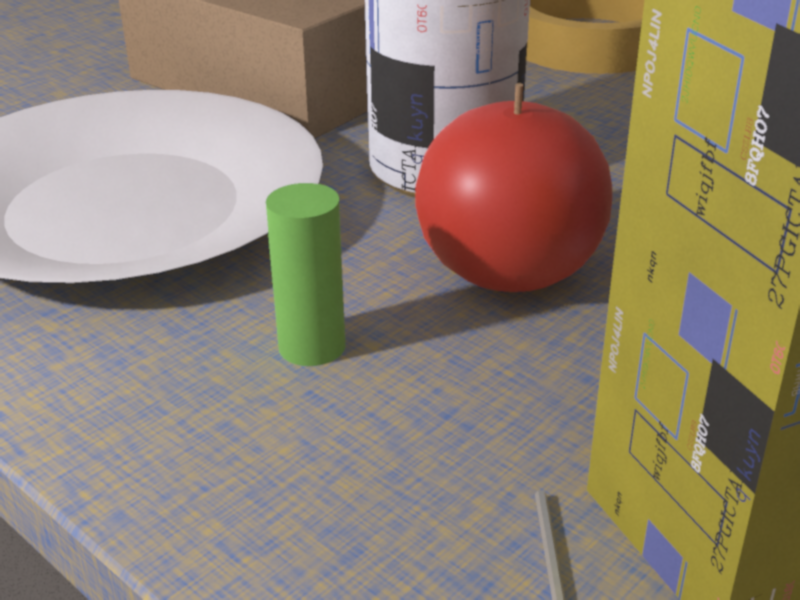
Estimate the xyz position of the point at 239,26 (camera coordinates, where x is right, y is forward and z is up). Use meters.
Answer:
(-0.074, 0.497, 0.125)

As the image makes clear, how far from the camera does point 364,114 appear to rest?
20.78 inches

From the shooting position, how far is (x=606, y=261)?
41.3cm

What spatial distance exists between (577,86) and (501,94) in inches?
5.35

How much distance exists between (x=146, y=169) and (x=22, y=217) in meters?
0.059

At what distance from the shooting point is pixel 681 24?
0.724ft

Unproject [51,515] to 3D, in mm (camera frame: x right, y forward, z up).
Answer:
(-99, 306, -61)

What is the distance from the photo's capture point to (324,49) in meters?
0.488

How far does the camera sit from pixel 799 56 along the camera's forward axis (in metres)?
0.193

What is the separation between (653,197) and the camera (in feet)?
0.802

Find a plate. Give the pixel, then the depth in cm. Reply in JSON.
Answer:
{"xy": [140, 181], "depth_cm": 46.3}

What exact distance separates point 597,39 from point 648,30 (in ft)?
1.112

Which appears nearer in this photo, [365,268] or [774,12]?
[774,12]

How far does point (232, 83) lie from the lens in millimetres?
518

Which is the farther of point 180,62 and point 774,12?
point 180,62

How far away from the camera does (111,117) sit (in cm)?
49.5

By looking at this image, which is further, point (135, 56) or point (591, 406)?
point (135, 56)

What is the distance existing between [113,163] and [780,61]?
0.342 meters
